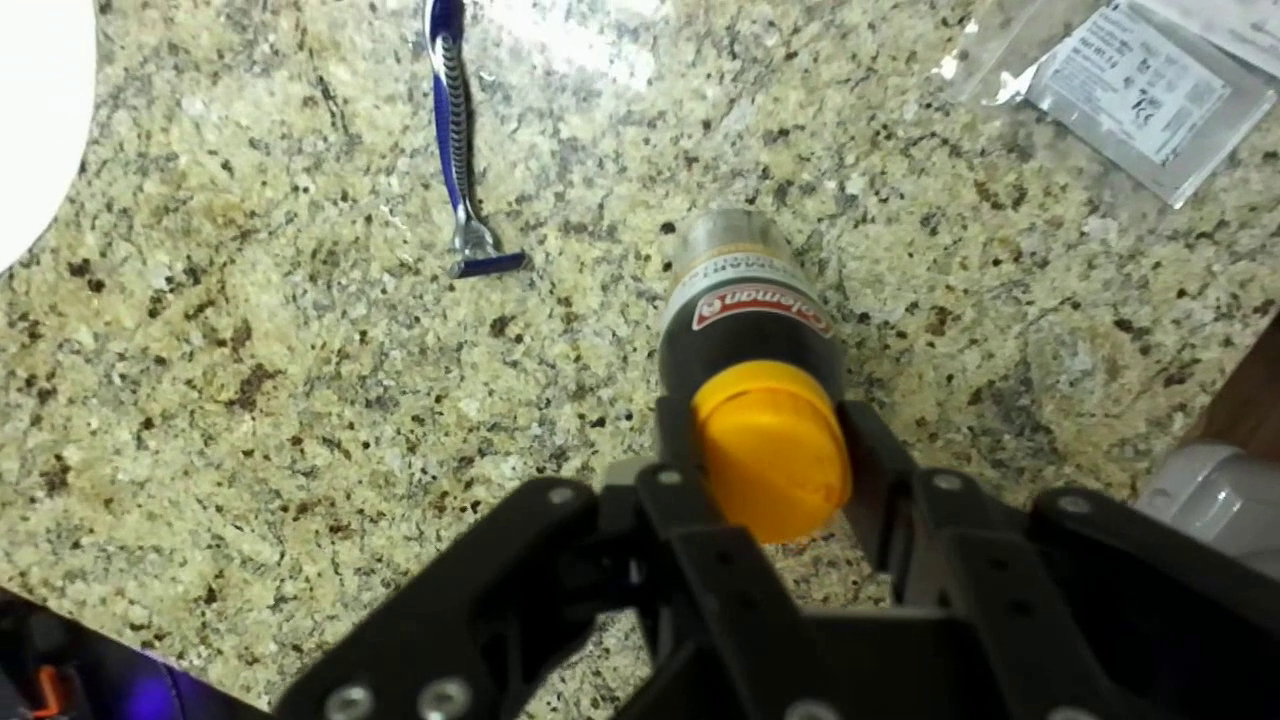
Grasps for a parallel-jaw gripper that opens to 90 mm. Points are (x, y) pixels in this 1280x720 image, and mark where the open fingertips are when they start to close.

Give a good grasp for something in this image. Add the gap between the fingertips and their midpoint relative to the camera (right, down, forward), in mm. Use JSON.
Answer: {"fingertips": [[478, 322], [500, 199]], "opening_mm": 58, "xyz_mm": [-69, -46, 335]}

